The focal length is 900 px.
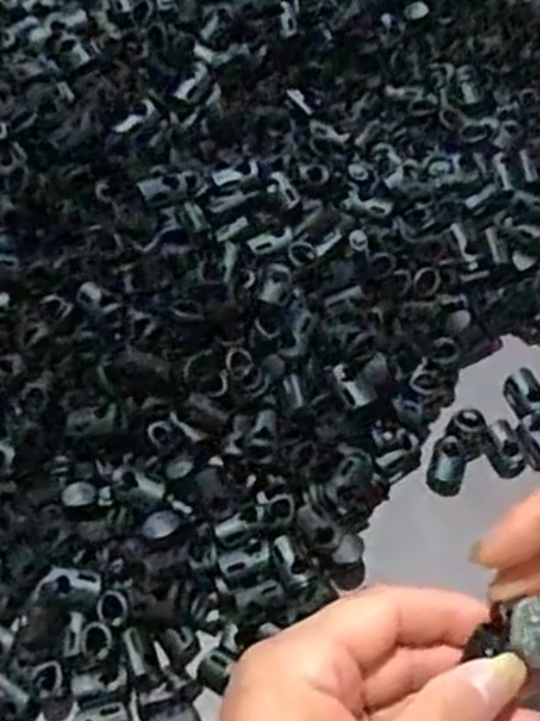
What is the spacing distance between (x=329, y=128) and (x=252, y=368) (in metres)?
0.142

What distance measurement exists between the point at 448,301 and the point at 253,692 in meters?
0.188

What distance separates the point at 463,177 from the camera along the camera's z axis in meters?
0.409

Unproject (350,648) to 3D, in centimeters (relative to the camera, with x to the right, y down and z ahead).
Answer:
(2.4, 8.5, 26.4)

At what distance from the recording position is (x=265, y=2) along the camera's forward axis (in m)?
0.417

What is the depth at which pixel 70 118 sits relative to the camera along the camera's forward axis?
365 mm

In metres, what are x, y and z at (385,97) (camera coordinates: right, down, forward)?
(0.057, -0.128, 0.432)

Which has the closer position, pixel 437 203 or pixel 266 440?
pixel 266 440

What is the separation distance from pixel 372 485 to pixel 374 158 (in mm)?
162

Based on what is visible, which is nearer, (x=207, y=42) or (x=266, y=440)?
(x=266, y=440)

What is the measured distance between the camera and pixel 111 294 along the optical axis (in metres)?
0.352

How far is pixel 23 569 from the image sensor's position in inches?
13.52

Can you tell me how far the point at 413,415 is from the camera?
1.179 feet

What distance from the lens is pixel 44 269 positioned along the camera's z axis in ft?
1.160

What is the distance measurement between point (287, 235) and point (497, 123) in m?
0.129

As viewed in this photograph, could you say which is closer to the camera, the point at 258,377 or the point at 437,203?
the point at 258,377

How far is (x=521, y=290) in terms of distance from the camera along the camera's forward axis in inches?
14.95

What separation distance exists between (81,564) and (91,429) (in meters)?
0.049

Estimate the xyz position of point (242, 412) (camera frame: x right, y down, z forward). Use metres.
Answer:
(-0.009, 0.020, 0.347)

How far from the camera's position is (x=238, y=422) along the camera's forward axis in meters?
0.348

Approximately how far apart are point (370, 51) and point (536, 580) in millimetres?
267
